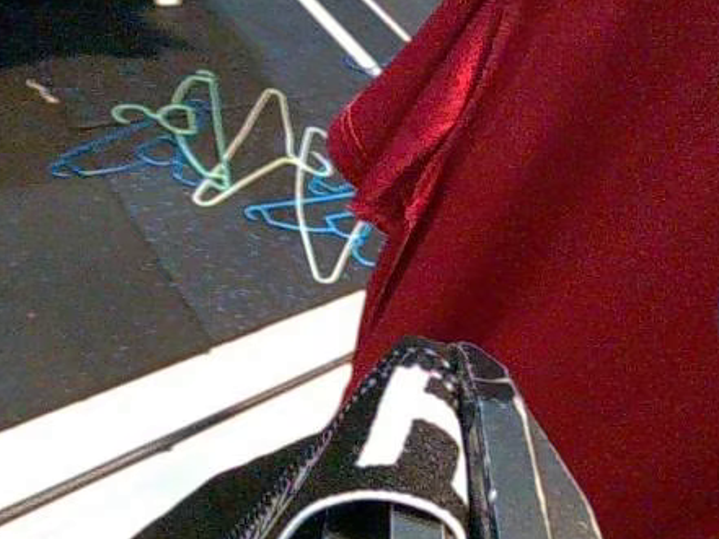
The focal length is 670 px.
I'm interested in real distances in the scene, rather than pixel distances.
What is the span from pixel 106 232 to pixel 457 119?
0.728m

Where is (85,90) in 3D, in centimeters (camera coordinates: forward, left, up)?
(109.5, 44.0, 28.9)

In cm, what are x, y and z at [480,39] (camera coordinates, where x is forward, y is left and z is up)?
(31.1, -5.7, 10.8)

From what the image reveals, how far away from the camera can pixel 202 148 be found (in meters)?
1.108

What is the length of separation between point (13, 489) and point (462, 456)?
0.763m

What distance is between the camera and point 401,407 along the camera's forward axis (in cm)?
7.4

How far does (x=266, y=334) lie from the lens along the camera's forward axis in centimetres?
92.8

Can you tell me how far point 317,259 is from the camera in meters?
1.046

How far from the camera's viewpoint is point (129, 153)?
41.10 inches

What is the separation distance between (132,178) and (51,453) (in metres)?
0.438

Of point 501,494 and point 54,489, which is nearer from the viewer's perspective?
point 501,494

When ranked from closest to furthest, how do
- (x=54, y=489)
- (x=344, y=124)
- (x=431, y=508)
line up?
(x=431, y=508) < (x=344, y=124) < (x=54, y=489)

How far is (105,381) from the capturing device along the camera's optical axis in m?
0.808

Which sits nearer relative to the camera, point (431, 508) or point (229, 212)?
point (431, 508)

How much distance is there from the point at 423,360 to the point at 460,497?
0.83 inches

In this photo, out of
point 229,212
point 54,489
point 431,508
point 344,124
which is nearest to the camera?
point 431,508

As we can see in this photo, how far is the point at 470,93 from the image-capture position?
12.74 inches

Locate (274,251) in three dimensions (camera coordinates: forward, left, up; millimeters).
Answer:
(1023, 128, 27)

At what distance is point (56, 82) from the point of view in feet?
3.560

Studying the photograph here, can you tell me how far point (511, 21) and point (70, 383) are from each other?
2.252ft

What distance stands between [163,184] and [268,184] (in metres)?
0.168

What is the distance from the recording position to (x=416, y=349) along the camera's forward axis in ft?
0.279

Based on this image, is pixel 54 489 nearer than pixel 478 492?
No
